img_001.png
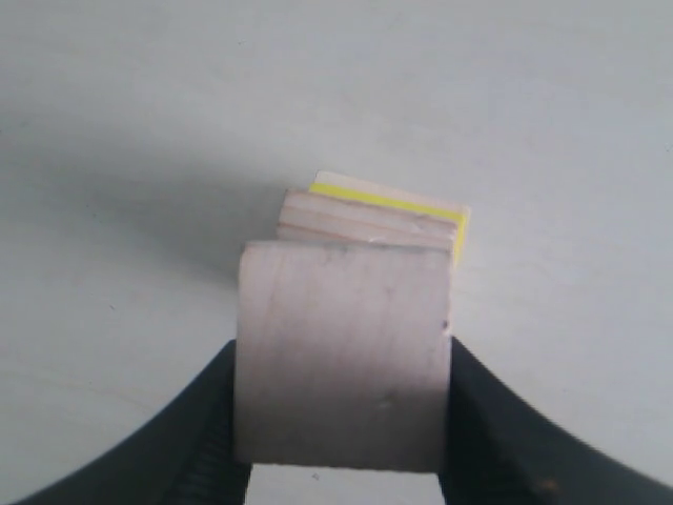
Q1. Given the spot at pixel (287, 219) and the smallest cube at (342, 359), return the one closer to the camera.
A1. The smallest cube at (342, 359)

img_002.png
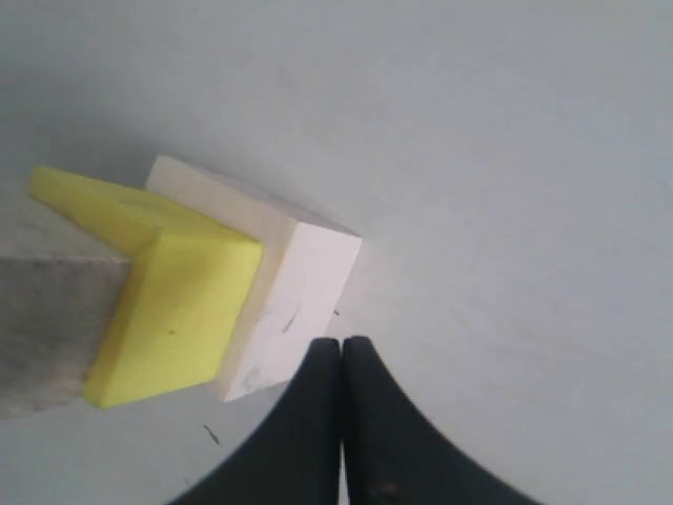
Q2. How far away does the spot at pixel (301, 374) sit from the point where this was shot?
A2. About 0.098 m

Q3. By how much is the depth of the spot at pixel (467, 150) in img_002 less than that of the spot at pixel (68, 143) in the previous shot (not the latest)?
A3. 0.096 m

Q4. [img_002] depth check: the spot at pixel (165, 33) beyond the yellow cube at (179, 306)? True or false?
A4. True

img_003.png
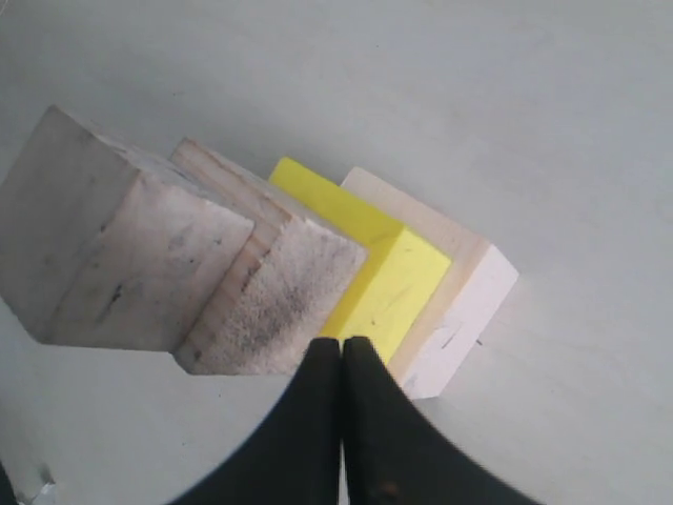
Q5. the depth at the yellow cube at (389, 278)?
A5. About 0.177 m

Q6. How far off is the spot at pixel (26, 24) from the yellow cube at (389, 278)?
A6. About 0.600 m

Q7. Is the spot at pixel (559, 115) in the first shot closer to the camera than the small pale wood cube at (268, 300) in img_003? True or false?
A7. False

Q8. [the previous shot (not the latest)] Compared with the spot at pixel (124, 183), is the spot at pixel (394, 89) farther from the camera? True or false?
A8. False

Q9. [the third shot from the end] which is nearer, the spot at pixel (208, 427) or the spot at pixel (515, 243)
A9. The spot at pixel (208, 427)

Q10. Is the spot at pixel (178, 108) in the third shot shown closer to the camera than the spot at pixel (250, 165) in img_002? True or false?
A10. False

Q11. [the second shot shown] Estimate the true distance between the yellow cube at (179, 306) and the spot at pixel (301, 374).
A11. About 0.090 m

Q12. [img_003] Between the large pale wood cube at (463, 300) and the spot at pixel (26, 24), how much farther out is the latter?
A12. About 0.359 m

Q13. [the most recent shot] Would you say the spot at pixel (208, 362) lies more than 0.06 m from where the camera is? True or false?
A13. True

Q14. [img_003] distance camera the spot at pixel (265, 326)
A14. About 0.146 m

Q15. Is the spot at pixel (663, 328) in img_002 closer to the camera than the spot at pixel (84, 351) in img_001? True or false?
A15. True

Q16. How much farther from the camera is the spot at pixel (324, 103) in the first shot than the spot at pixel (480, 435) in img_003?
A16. 0.067 m

